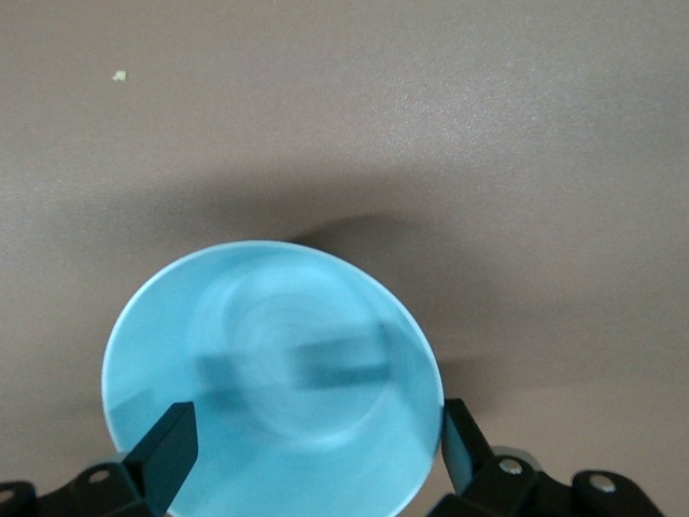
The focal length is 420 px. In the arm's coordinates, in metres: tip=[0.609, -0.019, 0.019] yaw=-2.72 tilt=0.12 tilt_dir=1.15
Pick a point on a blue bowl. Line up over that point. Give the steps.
Blue bowl: at (305, 366)
Spot straight below the gripper: (326, 384)
Gap right in the image ≈ -0.009 m
Gap up in the image ≈ 0.009 m
Image right, in the arm's axes = (cos(yaw), sin(yaw)) = (cos(-2.72), sin(-2.72)) = (-0.912, -0.409)
Image up, in the arm's axes = (-sin(yaw), cos(yaw)) = (0.409, -0.912)
Move = gap right · image right + gap up · image up = -0.009 · (-0.912, -0.409) + 0.009 · (0.409, -0.912) = (0.012, -0.005) m
New position = tip + move = (0.609, -0.019) + (0.012, -0.005) = (0.621, -0.024) m
Distance to move = √(0.012² + (-0.005)²) = 0.013 m
Lined up to begin with (within 0.02 m)? 0.013 < 0.02, so yes
